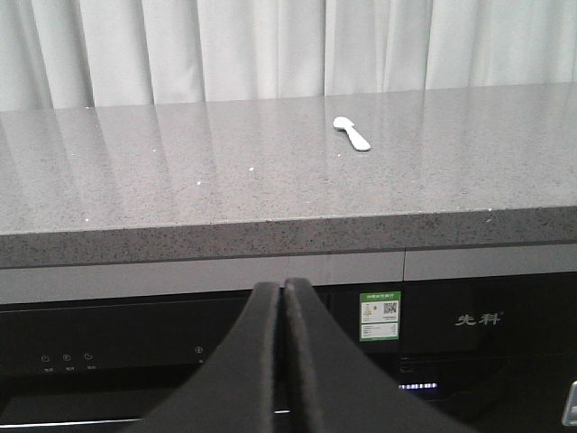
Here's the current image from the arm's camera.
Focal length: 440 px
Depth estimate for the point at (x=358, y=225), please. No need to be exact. 45 centimeters.
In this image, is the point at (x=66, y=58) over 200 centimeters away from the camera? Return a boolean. False
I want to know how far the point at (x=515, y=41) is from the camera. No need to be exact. 100 centimeters.
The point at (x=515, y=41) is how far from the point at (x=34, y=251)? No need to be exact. 102 centimeters.
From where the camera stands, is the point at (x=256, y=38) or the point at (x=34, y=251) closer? The point at (x=34, y=251).
